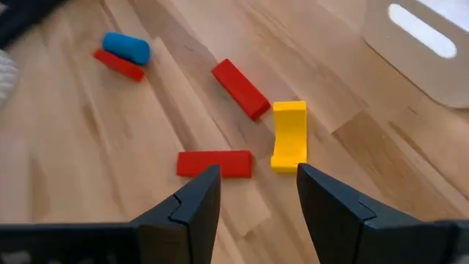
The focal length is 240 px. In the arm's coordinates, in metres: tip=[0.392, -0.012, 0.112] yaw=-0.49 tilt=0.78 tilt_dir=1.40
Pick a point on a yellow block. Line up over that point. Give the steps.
Yellow block: at (290, 151)
Going straight down, the gripper lands at: (290, 199)
Offset right in the image ≈ 0.005 m
Offset up in the image ≈ 0.039 m
Image right, in the arm's axes = (cos(yaw), sin(yaw)) = (cos(-0.49), sin(-0.49)) = (0.882, -0.471)
Image up, in the arm's axes = (-sin(yaw), cos(yaw)) = (0.471, 0.882)
Move = offset right × image right + offset up × image up = 0.005 × (0.882, -0.471) + 0.039 × (0.471, 0.882) = (0.023, 0.032) m
Target = tip + move = (0.392, -0.012) + (0.023, 0.032) = (0.415, 0.020) m
Distance to move = √(0.023² + 0.032²) = 0.039 m
Lined up before the move (within 0.02 m)? 0.039 ≥ 0.02, so no
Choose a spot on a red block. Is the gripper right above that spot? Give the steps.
Red block: at (250, 98)
Going straight down, the gripper lands at: (290, 199)
Offset right in the image ≈ -0.032 m
Offset up in the image ≈ 0.100 m
Image right, in the arm's axes = (cos(yaw), sin(yaw)) = (cos(-0.49), sin(-0.49)) = (0.882, -0.471)
Image up, in the arm's axes = (-sin(yaw), cos(yaw)) = (0.471, 0.882)
Move = offset right × image right + offset up × image up = -0.032 × (0.882, -0.471) + 0.100 × (0.471, 0.882) = (0.019, 0.103) m
Target = tip + move = (0.392, -0.012) + (0.019, 0.103) = (0.411, 0.091) m
Distance to move = √(0.019² + 0.103²) = 0.105 m
Lined up (within 0.02 m)? 0.105 ≥ 0.02, so no
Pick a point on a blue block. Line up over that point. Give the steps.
Blue block: at (127, 47)
Going straight down, the gripper lands at: (290, 199)
Offset right in the image ≈ -0.187 m
Offset up in the image ≈ 0.191 m
Image right, in the arm's axes = (cos(yaw), sin(yaw)) = (cos(-0.49), sin(-0.49)) = (0.882, -0.471)
Image up, in the arm's axes = (-sin(yaw), cos(yaw)) = (0.471, 0.882)
Move = offset right × image right + offset up × image up = -0.187 × (0.882, -0.471) + 0.191 × (0.471, 0.882) = (-0.075, 0.257) m
Target = tip + move = (0.392, -0.012) + (-0.075, 0.257) = (0.317, 0.245) m
Distance to move = √((-0.075)² + 0.257²) = 0.268 m
Lined up before the move (within 0.02 m)? 0.268 ≥ 0.02, so no
